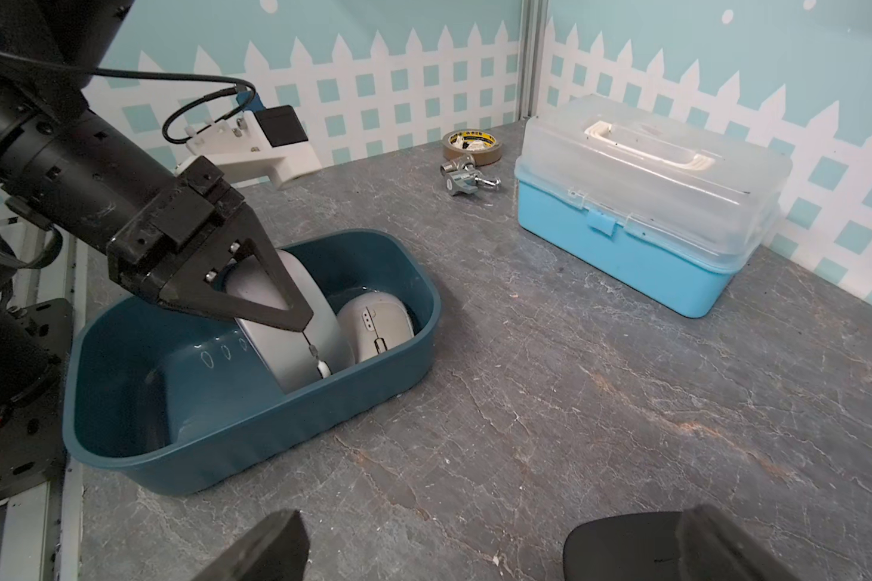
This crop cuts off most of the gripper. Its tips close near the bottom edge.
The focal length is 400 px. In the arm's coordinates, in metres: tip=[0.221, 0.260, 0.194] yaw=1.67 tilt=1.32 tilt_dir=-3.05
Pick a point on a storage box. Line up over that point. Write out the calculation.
Storage box: at (361, 375)
Where the gripper would land: below the picture
Gap right in the picture ~ -0.090 m
Gap up in the picture ~ 0.147 m
Picture right, in the arm's axes = (cos(yaw), sin(yaw)) = (cos(1.67), sin(1.67)) = (-0.099, 0.995)
Picture up, in the arm's axes = (-sin(yaw), cos(yaw)) = (-0.995, -0.099)
Move = gap right * picture right + gap up * picture up = -0.090 * (-0.099, 0.995) + 0.147 * (-0.995, -0.099) = (-0.137, -0.104) m
Goal = tip + move = (0.221, 0.260) + (-0.137, -0.104) = (0.084, 0.156) m
Distance to move = sqrt((-0.137)**2 + (-0.104)**2) = 0.172 m
Lined up before moving (within 0.02 m)? 0.172 >= 0.02, so no
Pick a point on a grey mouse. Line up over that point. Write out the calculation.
Grey mouse: at (289, 339)
Where the gripper would land: below the picture
Gap right in the picture ~ -0.140 m
Gap up in the picture ~ 0.160 m
Picture right, in the arm's axes = (cos(yaw), sin(yaw)) = (cos(1.67), sin(1.67)) = (-0.099, 0.995)
Picture up, in the arm's axes = (-sin(yaw), cos(yaw)) = (-0.995, -0.099)
Move = gap right * picture right + gap up * picture up = -0.140 * (-0.099, 0.995) + 0.160 * (-0.995, -0.099) = (-0.145, -0.155) m
Goal = tip + move = (0.221, 0.260) + (-0.145, -0.155) = (0.076, 0.105) m
Distance to move = sqrt((-0.145)**2 + (-0.155)**2) = 0.212 m
Lined up before moving (within 0.02 m)? 0.212 >= 0.02, so no
